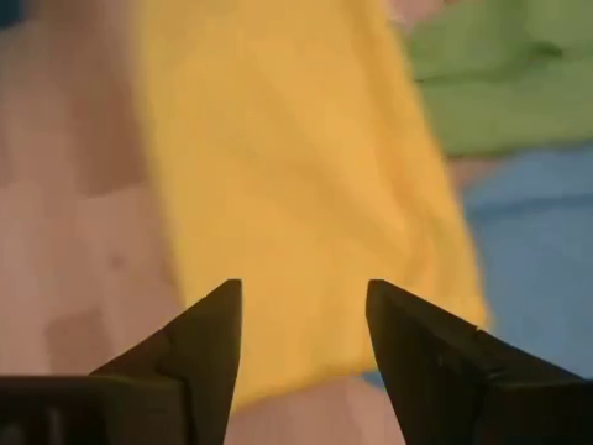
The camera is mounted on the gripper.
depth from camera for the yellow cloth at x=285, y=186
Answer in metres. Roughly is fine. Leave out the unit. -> 0.29
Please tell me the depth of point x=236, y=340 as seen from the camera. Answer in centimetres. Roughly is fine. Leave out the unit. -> 9
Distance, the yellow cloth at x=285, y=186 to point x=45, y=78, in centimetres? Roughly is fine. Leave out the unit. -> 20
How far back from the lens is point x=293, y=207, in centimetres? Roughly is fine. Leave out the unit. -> 28
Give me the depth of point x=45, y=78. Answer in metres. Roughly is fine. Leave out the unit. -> 0.29
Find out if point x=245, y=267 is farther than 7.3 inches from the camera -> yes
